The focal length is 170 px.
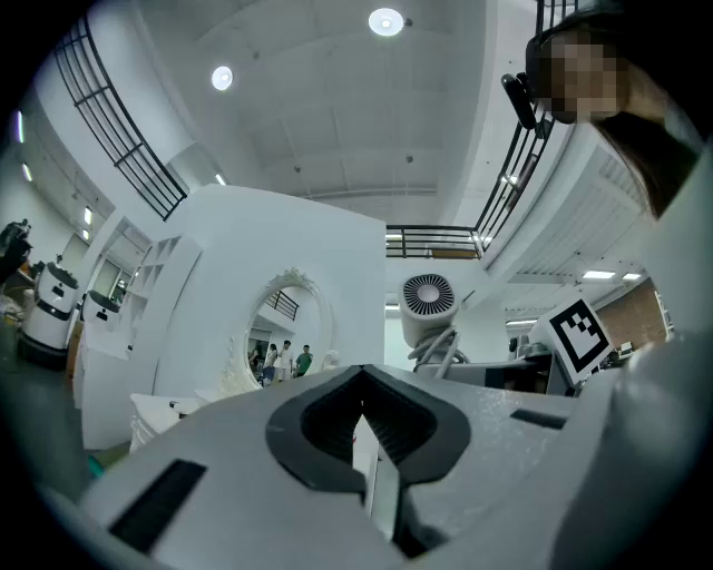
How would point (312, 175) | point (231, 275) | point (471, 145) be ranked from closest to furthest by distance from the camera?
point (231, 275)
point (471, 145)
point (312, 175)

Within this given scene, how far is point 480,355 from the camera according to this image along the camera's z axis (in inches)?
117.48

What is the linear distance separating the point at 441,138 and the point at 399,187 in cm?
172.3

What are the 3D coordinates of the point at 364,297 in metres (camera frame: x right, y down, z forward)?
(0.033, 0.070, 0.848)

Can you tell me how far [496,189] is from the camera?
6.733ft

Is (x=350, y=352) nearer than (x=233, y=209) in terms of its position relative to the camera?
Yes

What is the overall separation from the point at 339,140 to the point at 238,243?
391.2 centimetres

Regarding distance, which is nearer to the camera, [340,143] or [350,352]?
[350,352]

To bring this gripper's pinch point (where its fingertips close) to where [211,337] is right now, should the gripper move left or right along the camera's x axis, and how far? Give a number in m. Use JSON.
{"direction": "left", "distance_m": 0.900}

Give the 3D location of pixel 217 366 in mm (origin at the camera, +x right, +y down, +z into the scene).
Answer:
(-774, 457, 713)

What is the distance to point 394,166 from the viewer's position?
12.658ft

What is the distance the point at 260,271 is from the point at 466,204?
484.7cm

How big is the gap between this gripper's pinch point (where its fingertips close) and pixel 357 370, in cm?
1.3

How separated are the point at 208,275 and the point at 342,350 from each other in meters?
1.194

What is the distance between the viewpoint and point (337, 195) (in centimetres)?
475.4

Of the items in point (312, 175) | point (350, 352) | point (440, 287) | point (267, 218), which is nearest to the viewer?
point (440, 287)

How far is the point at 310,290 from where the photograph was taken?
865mm

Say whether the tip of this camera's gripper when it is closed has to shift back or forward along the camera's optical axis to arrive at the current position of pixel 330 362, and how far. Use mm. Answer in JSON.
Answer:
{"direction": "forward", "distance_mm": 574}

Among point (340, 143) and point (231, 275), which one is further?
point (340, 143)

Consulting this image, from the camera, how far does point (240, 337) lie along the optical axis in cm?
78.6

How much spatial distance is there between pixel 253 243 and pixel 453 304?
1377 mm

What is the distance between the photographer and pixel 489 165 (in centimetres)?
295.2

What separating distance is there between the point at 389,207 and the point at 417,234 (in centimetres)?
227.8

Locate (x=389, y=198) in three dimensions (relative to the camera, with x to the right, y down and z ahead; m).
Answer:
(0.923, -2.553, 4.675)

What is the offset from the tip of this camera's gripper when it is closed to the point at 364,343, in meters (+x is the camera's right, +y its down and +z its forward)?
(0.021, 0.217, 0.630)

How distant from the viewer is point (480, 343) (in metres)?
3.108

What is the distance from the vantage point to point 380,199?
4759mm
